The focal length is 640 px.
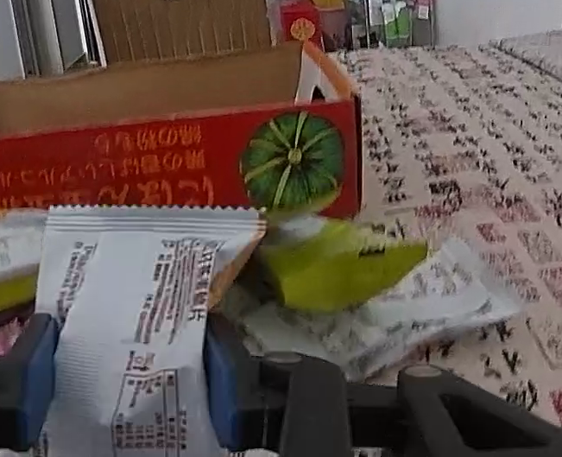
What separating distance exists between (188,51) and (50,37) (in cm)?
306.2

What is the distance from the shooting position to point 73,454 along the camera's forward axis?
12.6cm

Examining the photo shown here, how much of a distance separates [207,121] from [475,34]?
1.674m

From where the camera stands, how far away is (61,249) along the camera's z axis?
6.02 inches

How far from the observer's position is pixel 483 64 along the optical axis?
740 millimetres

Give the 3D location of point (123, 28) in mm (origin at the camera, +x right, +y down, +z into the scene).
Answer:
(-323, -420, 1277)

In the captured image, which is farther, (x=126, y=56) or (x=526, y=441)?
(x=126, y=56)

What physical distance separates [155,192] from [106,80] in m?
0.235

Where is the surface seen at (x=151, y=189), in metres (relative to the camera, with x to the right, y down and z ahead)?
(-0.073, -0.022, 0.356)

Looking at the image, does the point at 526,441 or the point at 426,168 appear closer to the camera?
the point at 526,441

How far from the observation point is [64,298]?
0.466 ft

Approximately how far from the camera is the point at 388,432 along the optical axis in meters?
0.091

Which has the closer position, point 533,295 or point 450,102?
point 533,295

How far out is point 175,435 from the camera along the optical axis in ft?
0.413

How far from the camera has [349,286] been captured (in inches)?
9.39

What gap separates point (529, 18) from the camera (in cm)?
142.0

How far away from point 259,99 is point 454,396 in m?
0.501
